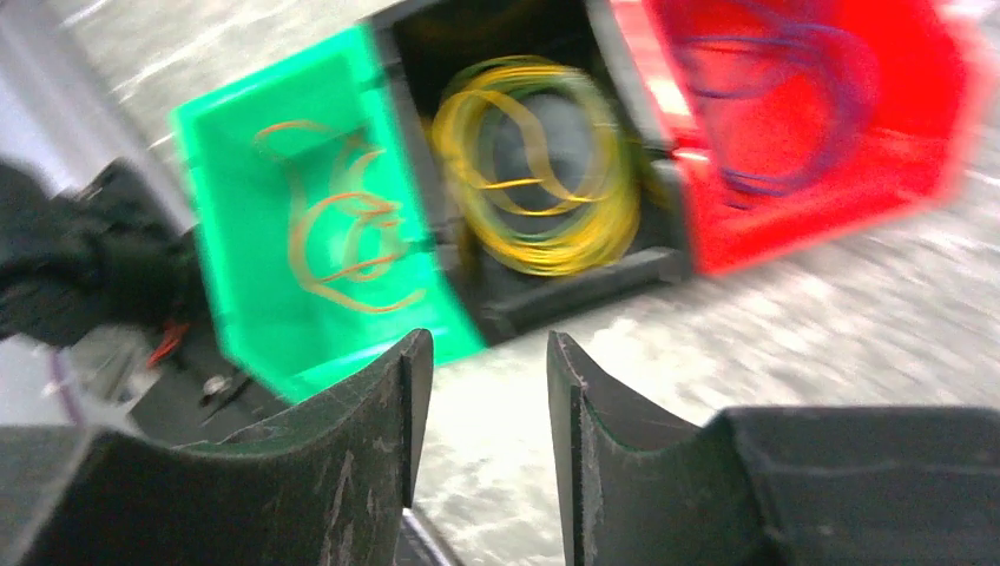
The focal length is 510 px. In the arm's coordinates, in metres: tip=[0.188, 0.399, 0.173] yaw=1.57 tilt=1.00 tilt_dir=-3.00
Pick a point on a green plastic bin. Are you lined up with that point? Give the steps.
Green plastic bin: pixel (300, 341)
Where the gripper would land if lowered straight down: (558, 341)
Error right in the image: about -0.153 m
Error up in the image: about 0.000 m
Image right, in the arm's axes = (cos(yaw), sin(yaw)) = (cos(1.57), sin(1.57)) = (0.001, 1.000)
Image up, in the arm's axes = (-sin(yaw), cos(yaw)) = (-1.000, 0.001)
Move = error right * image right + error up * image up = -0.153 * (0.001, 1.000) + 0.000 * (-1.000, 0.001) = (0.000, -0.153) m
Target = tip + move = (0.188, 0.399) + (0.000, -0.153) = (0.188, 0.246) m
Length of the move = sqrt(0.000^2 + (-0.153)^2) = 0.153 m
Lined up (within 0.02 m)? 0.153 >= 0.02, so no
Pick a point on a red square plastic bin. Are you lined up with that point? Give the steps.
Red square plastic bin: pixel (921, 71)
Where the gripper would land if lowered straight down: (558, 341)
Error right in the image: about 0.168 m
Error up in the image: about 0.118 m
Image right, in the arm's axes = (cos(yaw), sin(yaw)) = (cos(1.57), sin(1.57)) = (0.001, 1.000)
Image up, in the arm's axes = (-sin(yaw), cos(yaw)) = (-1.000, 0.001)
Move = error right * image right + error up * image up = 0.168 * (0.001, 1.000) + 0.118 * (-1.000, 0.001) = (-0.118, 0.168) m
Target = tip + move = (0.188, 0.399) + (-0.118, 0.168) = (0.070, 0.567) m
Length of the move = sqrt((-0.118)^2 + 0.168^2) = 0.205 m
Lined up (within 0.02 m)? 0.205 >= 0.02, so no
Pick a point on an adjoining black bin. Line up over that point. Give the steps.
Adjoining black bin: pixel (439, 35)
Where the gripper would land if lowered straight down: (558, 341)
Error right in the image: about -0.056 m
Error up in the image: about 0.165 m
Image right, in the arm's axes = (cos(yaw), sin(yaw)) = (cos(1.57), sin(1.57)) = (0.001, 1.000)
Image up, in the arm's axes = (-sin(yaw), cos(yaw)) = (-1.000, 0.001)
Move = error right * image right + error up * image up = -0.056 * (0.001, 1.000) + 0.165 * (-1.000, 0.001) = (-0.165, -0.056) m
Target = tip + move = (0.188, 0.399) + (-0.165, -0.056) = (0.023, 0.343) m
Length of the move = sqrt((-0.165)^2 + (-0.056)^2) = 0.174 m
Lined up already (within 0.02 m)? 0.174 >= 0.02, so no
